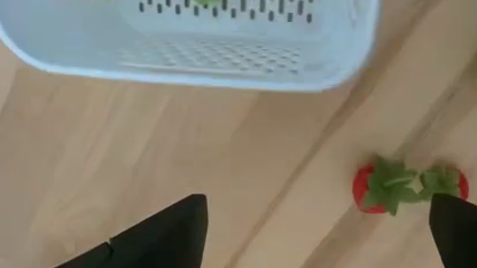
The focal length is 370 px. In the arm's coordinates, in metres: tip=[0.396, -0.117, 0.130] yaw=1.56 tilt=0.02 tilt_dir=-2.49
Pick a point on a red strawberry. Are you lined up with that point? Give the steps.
Red strawberry: pixel (360, 184)
Where the gripper would land: (308, 110)
Error right in the picture ≈ 0.032 m
Error up in the picture ≈ -0.044 m
Picture right, in the arm's axes = (cos(yaw), sin(yaw)) = (cos(1.56), sin(1.56)) = (0.011, 1.000)
Picture up, in the arm's axes = (-sin(yaw), cos(yaw)) = (-1.000, 0.011)
Move = error right × picture right + error up × picture up = 0.032 × (0.011, 1.000) + (-0.044) × (-1.000, 0.011) = (0.044, 0.032) m
Target = tip + move = (0.396, -0.117) + (0.044, 0.032) = (0.440, -0.085) m
Length of the move = √(0.044² + 0.032²) = 0.054 m
Lined up (within 0.02 m)? 0.054 ≥ 0.02, so no
